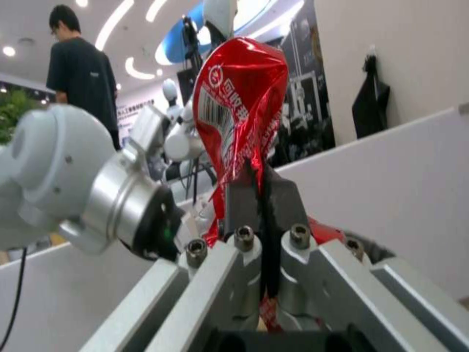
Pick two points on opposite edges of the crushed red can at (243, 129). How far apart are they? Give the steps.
Actual size ≈ 5.0 cm
Opposite edges: (195, 120), (272, 136)
Apparent size = sqrt((272 - 195)^2 + (136 - 120)^2) = 79 px
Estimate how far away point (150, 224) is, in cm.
26.2
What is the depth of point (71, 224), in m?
0.272
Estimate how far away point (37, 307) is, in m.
0.591
